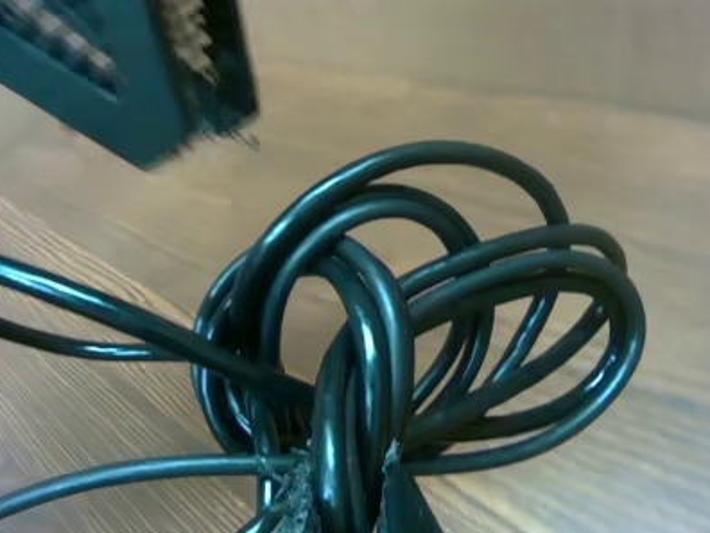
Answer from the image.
- Next: pixel (x=79, y=196) or pixel (x=572, y=96), which is closer to the camera?
- Pixel (x=572, y=96)
- What's the depth of pixel (x=483, y=203) in this frame?
- About 0.477 m
- Pick the nearer of pixel (x=468, y=248) and pixel (x=230, y=490).
- Pixel (x=468, y=248)
- What's the camera's distance to pixel (x=617, y=424)?
- About 0.312 m
- how far between pixel (x=572, y=96) and pixel (x=463, y=478)
- About 0.398 m
- For the log: distance between pixel (x=468, y=248) and pixel (x=230, y=490)?
- About 0.288 m
